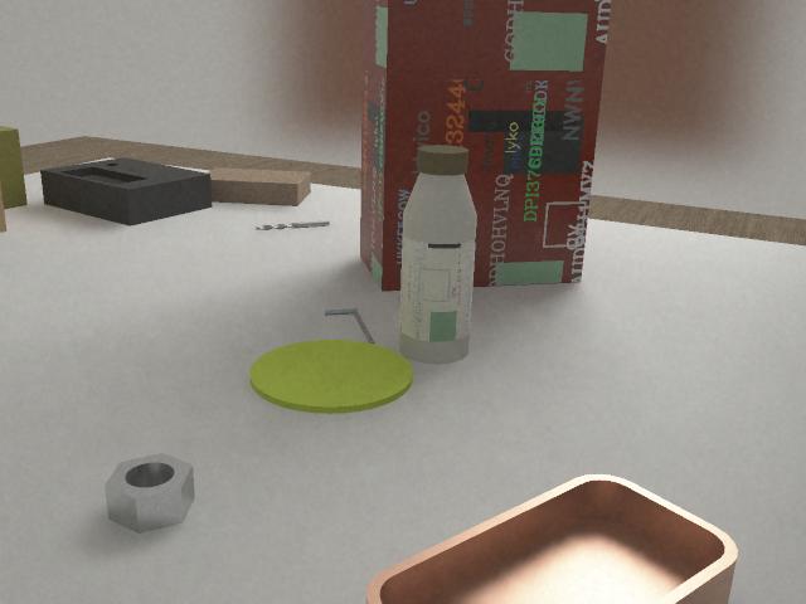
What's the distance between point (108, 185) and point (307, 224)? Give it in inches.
7.7 inches
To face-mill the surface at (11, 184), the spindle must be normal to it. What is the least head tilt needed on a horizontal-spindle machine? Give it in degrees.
0°
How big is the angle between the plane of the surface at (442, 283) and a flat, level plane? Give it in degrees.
90°
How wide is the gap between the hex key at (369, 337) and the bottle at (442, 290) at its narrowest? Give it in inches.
0.6 inches
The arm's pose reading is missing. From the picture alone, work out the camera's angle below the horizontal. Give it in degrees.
20°
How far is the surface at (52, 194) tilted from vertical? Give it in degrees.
0°
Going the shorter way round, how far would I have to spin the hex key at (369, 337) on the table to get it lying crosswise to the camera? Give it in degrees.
76°
